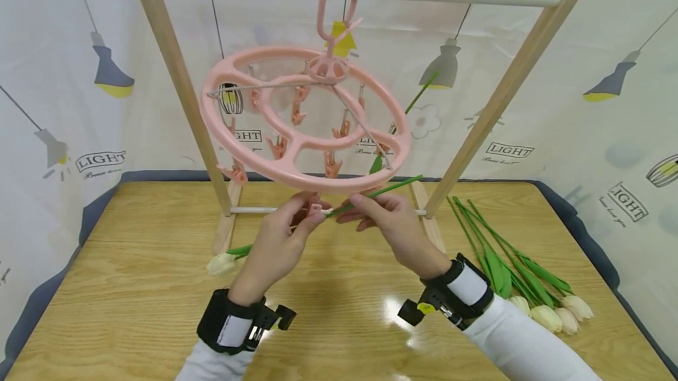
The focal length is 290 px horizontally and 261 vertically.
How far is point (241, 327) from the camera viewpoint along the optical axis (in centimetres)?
30.1

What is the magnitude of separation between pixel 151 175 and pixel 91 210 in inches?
5.24

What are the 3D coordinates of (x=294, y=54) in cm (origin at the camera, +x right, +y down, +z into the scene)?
(-6.6, -22.4, 43.1)

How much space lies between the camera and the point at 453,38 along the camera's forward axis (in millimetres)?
487

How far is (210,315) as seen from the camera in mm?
312

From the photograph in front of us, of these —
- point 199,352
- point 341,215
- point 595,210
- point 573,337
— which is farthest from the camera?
point 595,210

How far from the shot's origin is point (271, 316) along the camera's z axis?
12.90 inches

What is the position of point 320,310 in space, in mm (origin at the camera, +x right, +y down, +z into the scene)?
(-31, 223, 496)

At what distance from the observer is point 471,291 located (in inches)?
12.55

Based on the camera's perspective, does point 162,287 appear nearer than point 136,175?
Yes

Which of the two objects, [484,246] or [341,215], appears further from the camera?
[484,246]

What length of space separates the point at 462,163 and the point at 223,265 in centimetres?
41.6

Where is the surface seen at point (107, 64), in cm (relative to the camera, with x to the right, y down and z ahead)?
(-34.6, -20.9, 42.6)

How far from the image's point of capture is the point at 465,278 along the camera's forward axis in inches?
12.77

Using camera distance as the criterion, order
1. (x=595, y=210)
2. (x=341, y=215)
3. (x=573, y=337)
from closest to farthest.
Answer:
(x=341, y=215) → (x=573, y=337) → (x=595, y=210)

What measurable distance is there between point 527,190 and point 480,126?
389 mm

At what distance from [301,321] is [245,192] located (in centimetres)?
33.7

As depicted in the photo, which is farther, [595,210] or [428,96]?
[595,210]

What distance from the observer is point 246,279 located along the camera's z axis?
0.316m

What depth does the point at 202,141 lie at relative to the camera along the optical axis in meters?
0.436

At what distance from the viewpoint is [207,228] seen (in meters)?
0.589

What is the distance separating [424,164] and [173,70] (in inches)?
21.25

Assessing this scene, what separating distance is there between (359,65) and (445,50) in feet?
0.482
